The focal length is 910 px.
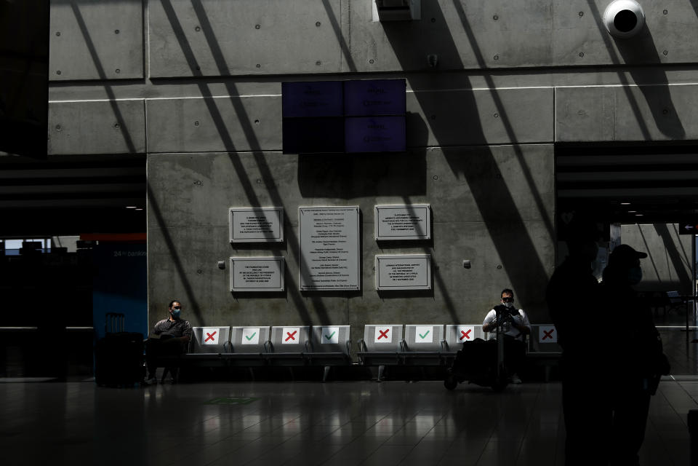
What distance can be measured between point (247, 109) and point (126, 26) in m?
2.69

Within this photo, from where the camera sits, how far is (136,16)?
1639 centimetres

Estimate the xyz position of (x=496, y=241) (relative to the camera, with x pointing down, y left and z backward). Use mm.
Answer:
(145, -2572, -15812)

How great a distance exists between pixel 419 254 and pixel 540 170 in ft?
8.33

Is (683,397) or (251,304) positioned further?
(251,304)

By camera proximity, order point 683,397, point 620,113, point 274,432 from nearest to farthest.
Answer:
point 274,432 → point 683,397 → point 620,113

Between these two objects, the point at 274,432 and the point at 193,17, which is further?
the point at 193,17

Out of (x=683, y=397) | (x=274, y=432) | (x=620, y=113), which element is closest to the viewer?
(x=274, y=432)

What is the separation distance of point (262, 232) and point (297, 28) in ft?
12.0

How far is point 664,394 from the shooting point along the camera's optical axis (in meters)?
13.1

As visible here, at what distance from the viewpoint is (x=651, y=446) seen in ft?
29.0

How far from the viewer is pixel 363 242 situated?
16.1 meters

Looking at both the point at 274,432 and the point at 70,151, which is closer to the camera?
the point at 274,432

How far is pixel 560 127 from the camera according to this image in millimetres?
15609

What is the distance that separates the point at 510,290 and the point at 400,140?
317 cm

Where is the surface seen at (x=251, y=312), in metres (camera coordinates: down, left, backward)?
(1.42, 1.76, -16.33)

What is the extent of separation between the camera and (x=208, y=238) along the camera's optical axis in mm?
16359

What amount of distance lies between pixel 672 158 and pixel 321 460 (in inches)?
445

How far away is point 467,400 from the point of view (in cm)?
1276

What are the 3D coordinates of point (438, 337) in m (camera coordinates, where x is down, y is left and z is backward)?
(1.80, -1.53, -15.67)

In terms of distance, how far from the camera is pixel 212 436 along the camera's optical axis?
9906mm

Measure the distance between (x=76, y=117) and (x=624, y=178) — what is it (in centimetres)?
1105

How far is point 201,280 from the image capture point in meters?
16.4
